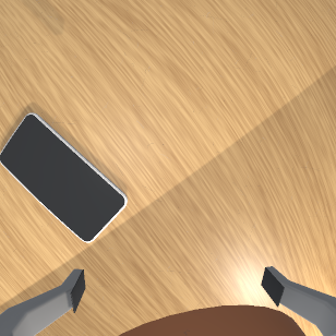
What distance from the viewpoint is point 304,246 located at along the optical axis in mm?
264

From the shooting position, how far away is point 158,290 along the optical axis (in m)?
0.250

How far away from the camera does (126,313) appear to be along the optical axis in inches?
9.84

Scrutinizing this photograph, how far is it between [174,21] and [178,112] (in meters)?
0.106

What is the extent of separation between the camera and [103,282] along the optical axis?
24.3cm

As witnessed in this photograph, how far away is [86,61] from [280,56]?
22.0 centimetres

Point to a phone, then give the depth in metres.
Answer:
[61, 178], 0.219 metres

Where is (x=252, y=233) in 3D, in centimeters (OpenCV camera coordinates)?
(10.0, 7.4, 25.4)

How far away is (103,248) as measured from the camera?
0.239 meters

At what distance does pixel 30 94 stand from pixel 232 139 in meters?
0.222

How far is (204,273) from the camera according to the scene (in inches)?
9.96

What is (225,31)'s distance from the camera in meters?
0.229

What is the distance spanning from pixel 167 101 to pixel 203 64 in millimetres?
57

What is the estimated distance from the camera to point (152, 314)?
0.253 metres

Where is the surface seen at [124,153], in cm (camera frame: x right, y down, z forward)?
(-4.3, -1.5, 23.2)
